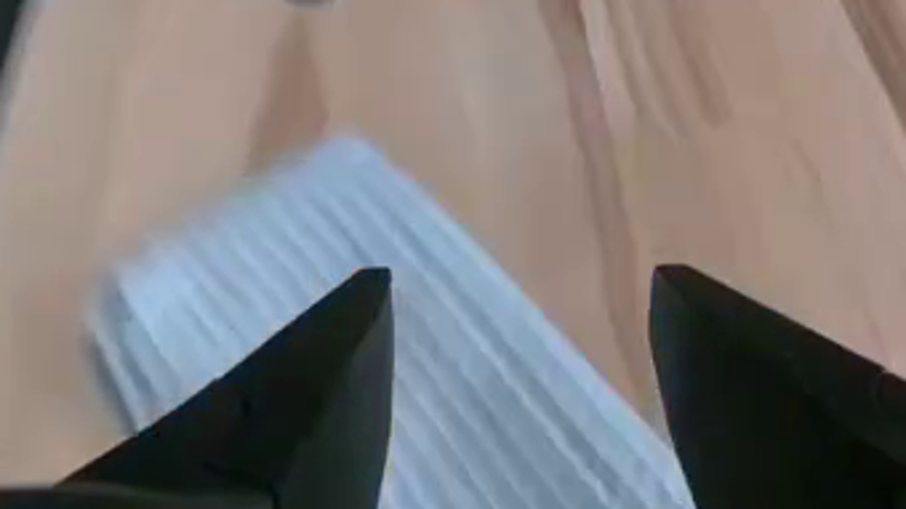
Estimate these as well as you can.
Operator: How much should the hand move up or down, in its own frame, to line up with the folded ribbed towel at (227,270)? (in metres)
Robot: down 0.070 m
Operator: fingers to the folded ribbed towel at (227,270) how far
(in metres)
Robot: 0.173 m
